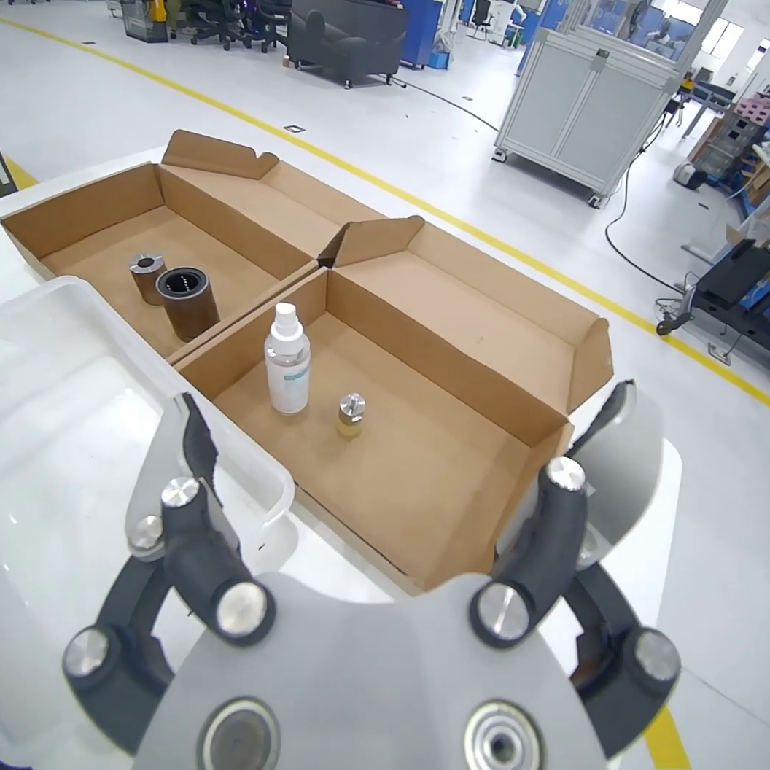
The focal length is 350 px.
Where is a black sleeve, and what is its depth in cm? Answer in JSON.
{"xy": [186, 302], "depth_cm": 35.5}
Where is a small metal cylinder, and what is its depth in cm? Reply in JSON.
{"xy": [144, 275], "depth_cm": 38.7}
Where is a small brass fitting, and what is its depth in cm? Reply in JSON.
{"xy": [351, 417], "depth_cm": 33.6}
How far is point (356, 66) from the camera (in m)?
2.749
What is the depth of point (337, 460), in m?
0.349
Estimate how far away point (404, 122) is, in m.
2.571
